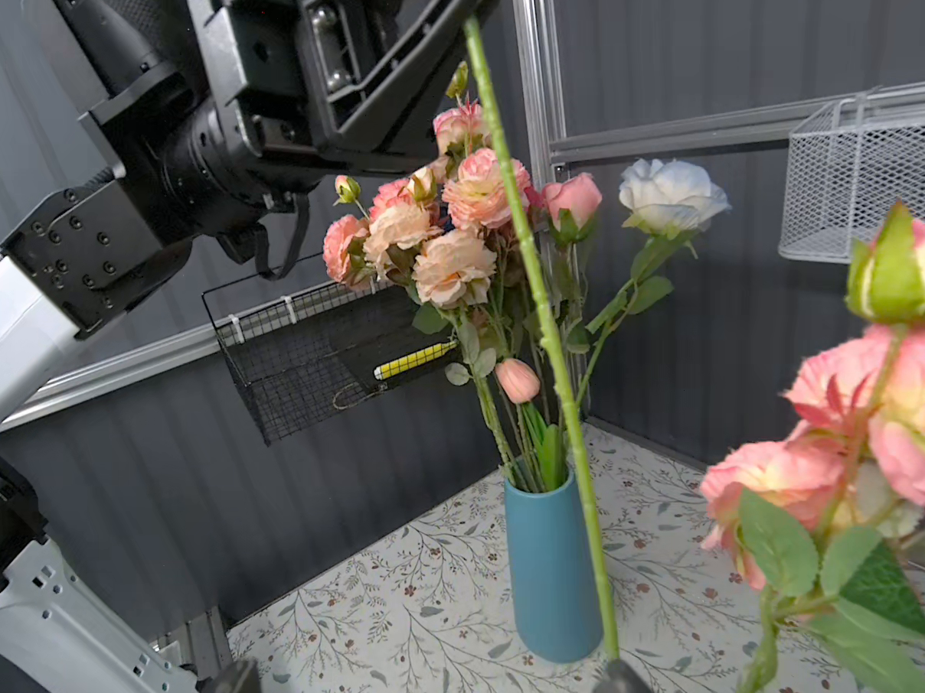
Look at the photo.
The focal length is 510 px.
1. To move the serrated leaf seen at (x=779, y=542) away from the middle of the image, do I slide it left or right?
Right.
2. Consider two claims. First: the blue vase is farther from the lens than the serrated leaf. Second: the serrated leaf is farther from the lens than the blue vase. Which one is correct, the second claim or the first claim?
The first claim.
3. When painting this scene from back to front, would the blue vase be painted after the serrated leaf?
No.
